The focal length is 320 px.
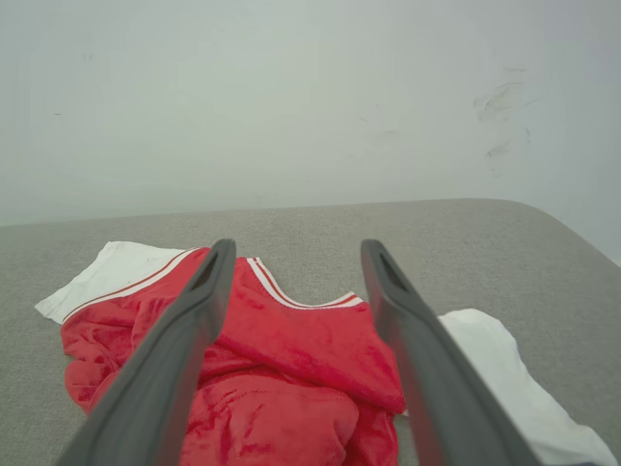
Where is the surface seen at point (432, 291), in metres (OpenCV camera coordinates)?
(0.120, 0.057, 0.316)

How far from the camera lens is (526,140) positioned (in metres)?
0.61

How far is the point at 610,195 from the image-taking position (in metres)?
0.66

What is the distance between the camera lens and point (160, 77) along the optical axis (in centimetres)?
55.2

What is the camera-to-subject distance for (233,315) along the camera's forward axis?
0.27m

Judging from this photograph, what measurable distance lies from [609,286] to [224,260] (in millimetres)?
401

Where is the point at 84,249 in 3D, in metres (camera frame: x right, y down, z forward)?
(-0.315, 0.023, 0.418)

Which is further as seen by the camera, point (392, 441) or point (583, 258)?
point (583, 258)

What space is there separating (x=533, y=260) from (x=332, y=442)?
318 mm

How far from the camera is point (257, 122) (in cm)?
59.3

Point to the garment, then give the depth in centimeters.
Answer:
(296, 349), 23.3 centimeters

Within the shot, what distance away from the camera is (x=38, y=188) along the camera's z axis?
66.4cm

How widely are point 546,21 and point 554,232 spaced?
36.6 cm

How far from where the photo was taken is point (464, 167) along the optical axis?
636mm

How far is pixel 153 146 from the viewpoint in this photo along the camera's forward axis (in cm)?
61.6

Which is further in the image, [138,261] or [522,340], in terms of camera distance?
[138,261]

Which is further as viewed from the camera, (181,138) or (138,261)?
(181,138)

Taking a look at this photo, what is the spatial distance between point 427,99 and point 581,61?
0.863ft
